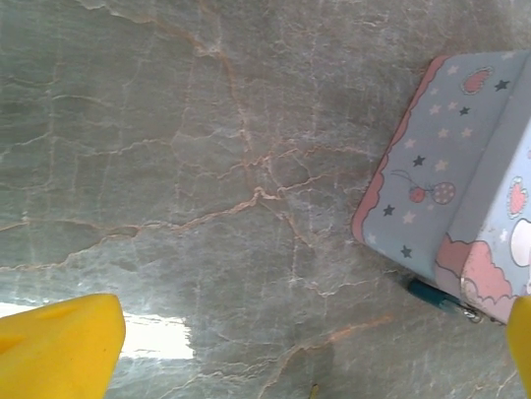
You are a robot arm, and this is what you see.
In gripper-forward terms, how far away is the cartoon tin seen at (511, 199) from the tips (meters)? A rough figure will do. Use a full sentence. Moving straight along its axis, the tool tip reaches the level of the cartoon tin seen at (511, 199) after 0.08 m.
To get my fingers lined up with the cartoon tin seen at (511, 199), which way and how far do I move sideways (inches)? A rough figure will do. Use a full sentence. Compared with the fingertips, the cartoon tin seen at (511, 199) sits off to the side by 3 in to the right.
